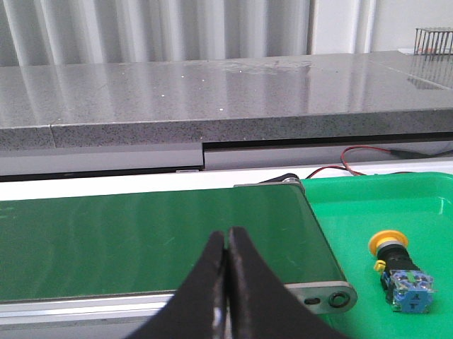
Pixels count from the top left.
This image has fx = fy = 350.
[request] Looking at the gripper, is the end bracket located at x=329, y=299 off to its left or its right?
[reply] right
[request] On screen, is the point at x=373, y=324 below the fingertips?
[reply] yes
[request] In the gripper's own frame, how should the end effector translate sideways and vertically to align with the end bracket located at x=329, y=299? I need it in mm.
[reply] 73 mm to the right, then 113 mm down
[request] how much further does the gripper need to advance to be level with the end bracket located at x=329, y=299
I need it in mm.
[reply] 107 mm
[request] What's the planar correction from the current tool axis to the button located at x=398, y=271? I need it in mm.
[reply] 150 mm to the right, then 131 mm down
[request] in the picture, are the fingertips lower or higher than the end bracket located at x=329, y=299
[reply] higher
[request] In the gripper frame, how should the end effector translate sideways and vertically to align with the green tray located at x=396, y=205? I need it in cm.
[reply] 22.3 cm to the right, then 14.7 cm down
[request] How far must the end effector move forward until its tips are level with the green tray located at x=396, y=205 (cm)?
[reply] 31.9 cm
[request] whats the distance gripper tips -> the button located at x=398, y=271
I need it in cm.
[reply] 25.7 cm
